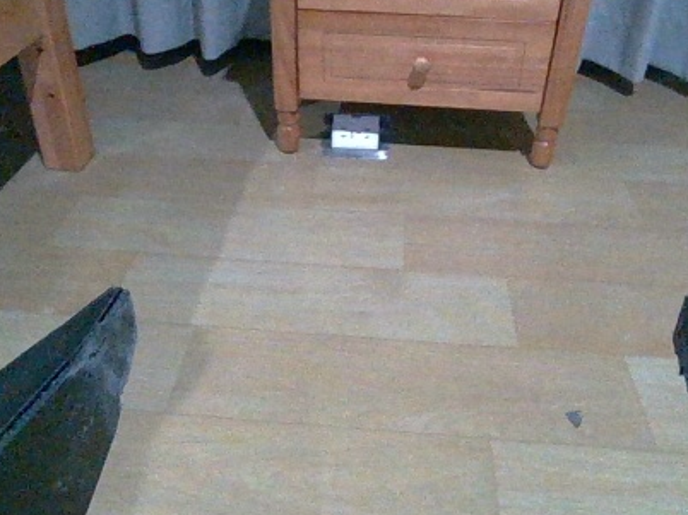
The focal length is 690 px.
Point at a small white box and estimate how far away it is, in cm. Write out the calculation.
Location: (351, 130)
Endpoints: (332, 131), (379, 131)
Size in pixels = 379 - 332 = 47 px
Actual size: about 7.6 cm
Depth = focal length * actual size / size in pixels = 690 * 7.6 / 47 = 111.6 cm
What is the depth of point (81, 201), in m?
1.02
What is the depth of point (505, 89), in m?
1.00
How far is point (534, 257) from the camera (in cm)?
92.4
